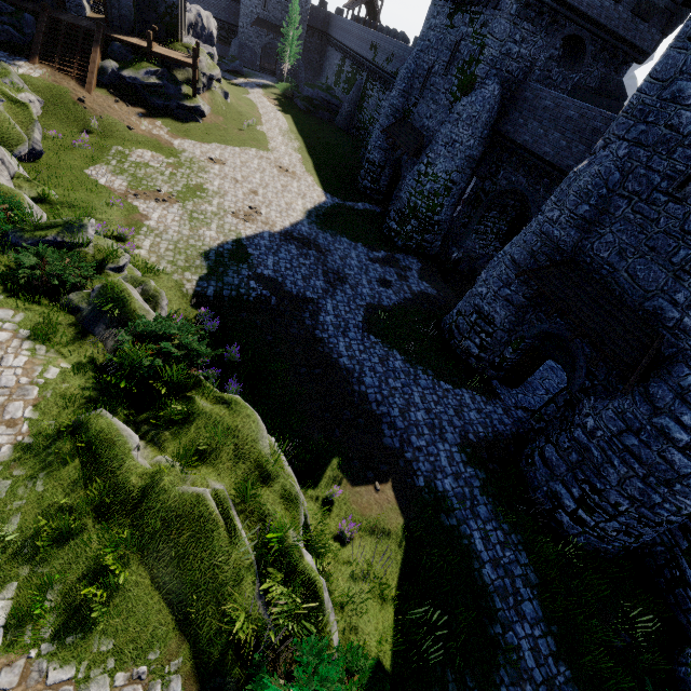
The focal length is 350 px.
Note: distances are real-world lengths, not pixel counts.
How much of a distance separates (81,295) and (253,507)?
7896 mm

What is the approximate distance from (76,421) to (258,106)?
4298cm

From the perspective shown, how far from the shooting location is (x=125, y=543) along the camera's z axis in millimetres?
6133

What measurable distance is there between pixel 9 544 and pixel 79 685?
250 centimetres

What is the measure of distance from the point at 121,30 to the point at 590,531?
4148 cm

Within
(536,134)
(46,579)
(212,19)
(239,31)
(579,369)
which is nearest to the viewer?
(46,579)

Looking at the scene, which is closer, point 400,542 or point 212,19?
point 400,542

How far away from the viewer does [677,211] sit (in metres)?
10.7

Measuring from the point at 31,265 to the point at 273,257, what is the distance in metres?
10.2

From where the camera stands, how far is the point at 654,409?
1036 centimetres

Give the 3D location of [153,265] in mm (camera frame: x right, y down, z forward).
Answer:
(-8151, -3421, 14695)

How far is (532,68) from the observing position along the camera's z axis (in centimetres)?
1973

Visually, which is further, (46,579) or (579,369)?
(579,369)

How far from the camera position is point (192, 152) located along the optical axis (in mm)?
24422

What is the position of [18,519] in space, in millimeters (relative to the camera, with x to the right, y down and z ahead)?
(-5712, 3050, 6043)

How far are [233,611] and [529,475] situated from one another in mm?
11777

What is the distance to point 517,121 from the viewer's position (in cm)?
2003

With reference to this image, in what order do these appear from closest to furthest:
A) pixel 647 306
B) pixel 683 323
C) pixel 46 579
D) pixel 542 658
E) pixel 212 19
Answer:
1. pixel 46 579
2. pixel 542 658
3. pixel 683 323
4. pixel 647 306
5. pixel 212 19

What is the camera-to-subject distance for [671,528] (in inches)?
481

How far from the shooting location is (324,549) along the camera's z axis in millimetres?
8250

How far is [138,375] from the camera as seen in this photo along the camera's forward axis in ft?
27.6

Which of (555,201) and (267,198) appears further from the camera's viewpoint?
(267,198)

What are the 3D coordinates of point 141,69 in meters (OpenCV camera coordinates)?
(-14.37, -19.47, 24.39)
